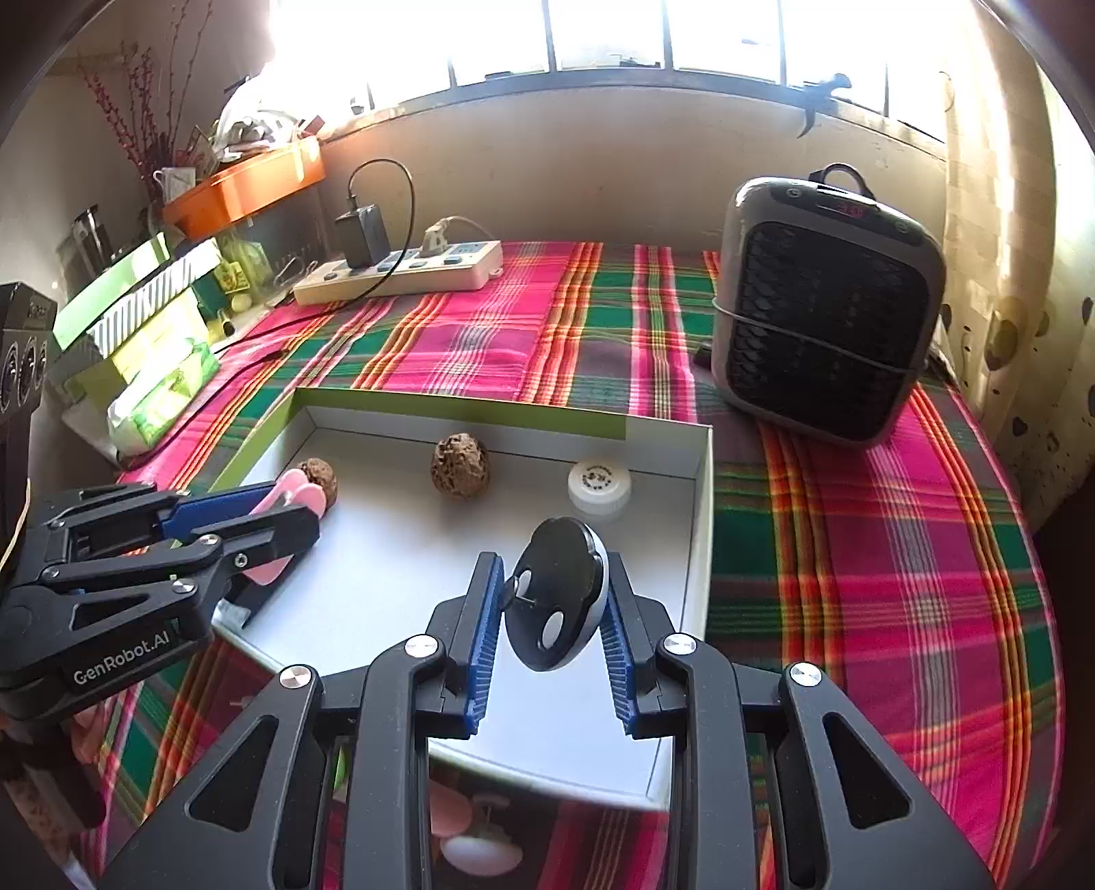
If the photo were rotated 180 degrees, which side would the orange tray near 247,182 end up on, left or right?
Right

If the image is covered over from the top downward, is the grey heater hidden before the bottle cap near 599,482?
Yes

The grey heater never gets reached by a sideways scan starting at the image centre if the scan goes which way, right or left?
Left

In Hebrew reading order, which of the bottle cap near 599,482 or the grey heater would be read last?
The bottle cap

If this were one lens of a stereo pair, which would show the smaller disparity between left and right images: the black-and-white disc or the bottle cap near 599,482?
The bottle cap

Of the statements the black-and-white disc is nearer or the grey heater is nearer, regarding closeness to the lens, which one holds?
The black-and-white disc is nearer

